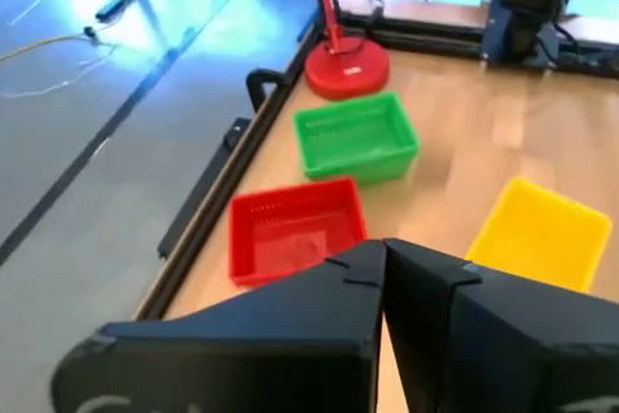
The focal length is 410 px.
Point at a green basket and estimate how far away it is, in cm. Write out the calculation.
Pixel: (357, 137)
Edges: (301, 153), (412, 131)
Span in the image = sqrt((412 - 301)**2 + (153 - 131)**2) = 113 px
Actual span ~ 16.0 cm
Distance = focal length * actual span / span in the image = 410 * 16.0 / 113 = 58.1 cm
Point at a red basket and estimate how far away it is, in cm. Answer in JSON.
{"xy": [297, 223], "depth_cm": 55.4}
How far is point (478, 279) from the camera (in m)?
0.070
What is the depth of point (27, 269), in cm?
158.4
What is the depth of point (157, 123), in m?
2.098
